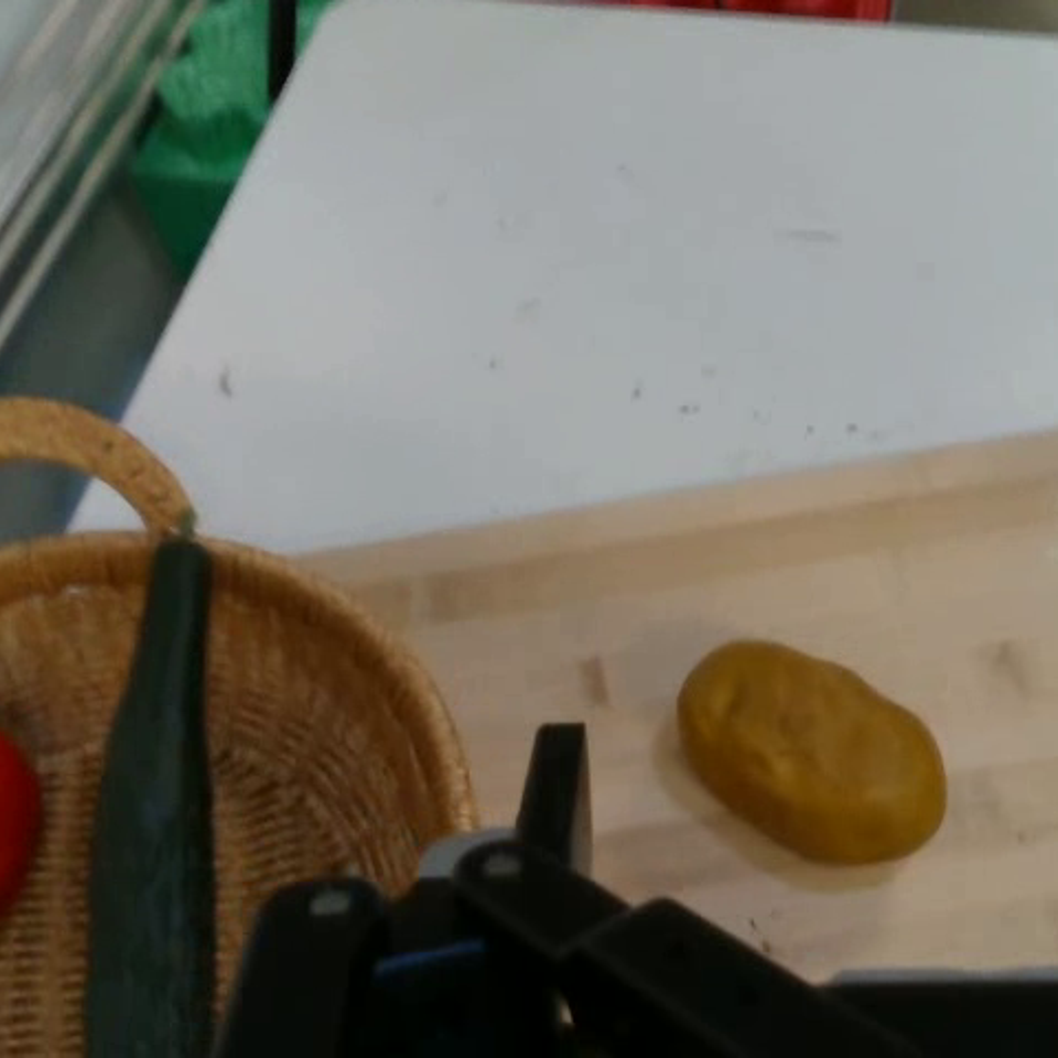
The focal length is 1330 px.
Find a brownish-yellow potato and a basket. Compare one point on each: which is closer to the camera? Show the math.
Brownish-yellow potato: at (829, 765), depth ~ 41.9 cm
Basket: at (338, 770), depth ~ 47.2 cm
Compare the depths: 41.9 < 47.2
Answer: brownish-yellow potato
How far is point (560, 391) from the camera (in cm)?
60.4
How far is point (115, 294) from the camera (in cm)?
89.2
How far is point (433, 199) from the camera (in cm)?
68.4
